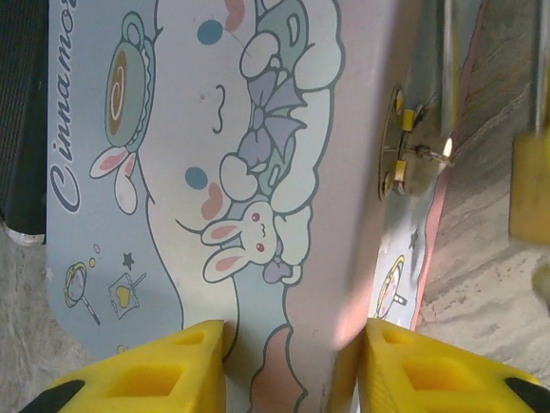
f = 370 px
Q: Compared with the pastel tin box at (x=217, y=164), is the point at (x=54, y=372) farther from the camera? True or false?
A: True
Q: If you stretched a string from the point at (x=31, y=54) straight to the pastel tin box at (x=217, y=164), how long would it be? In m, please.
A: 0.140 m
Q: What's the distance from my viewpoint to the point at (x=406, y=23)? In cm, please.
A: 6.8 cm
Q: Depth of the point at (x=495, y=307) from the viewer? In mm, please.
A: 120 mm
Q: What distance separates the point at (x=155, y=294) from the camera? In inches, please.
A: 4.2 in
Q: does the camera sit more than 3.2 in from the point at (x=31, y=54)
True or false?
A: True
